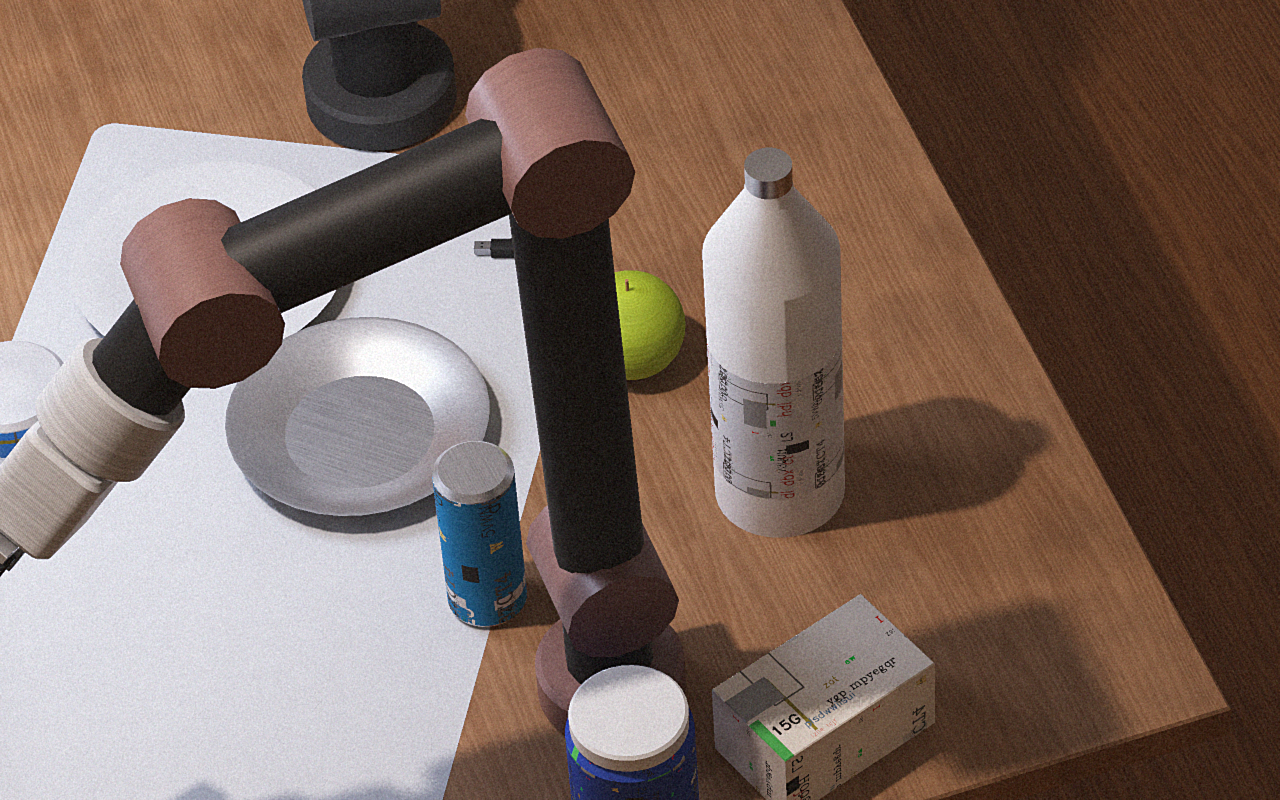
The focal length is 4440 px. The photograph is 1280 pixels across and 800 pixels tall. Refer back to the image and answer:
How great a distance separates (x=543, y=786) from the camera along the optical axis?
2.85 meters

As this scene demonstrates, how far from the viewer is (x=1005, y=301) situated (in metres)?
3.11

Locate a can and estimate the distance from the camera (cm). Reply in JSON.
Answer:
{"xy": [480, 533], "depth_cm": 285.7}

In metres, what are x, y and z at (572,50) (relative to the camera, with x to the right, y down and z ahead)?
(-0.050, -0.260, 3.295)

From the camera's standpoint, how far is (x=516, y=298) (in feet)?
10.27

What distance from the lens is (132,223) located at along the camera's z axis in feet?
10.44

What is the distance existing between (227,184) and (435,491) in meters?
0.44

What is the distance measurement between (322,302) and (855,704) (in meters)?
0.54

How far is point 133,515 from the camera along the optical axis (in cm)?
301.3

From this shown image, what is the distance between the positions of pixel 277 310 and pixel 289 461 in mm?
557

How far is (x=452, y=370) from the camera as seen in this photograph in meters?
3.07

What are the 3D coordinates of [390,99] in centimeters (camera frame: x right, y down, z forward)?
(-18.1, -21.8, 321.9)

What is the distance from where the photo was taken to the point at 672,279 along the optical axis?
10.286 feet

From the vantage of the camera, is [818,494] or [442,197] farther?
[818,494]

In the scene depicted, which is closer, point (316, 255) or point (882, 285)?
point (316, 255)

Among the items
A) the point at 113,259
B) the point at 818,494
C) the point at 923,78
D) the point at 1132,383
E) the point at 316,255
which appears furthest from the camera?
the point at 923,78

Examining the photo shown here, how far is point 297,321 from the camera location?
3.10m

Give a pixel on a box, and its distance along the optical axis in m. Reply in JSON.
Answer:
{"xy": [824, 704], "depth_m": 2.798}

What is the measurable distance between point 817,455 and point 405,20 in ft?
1.59
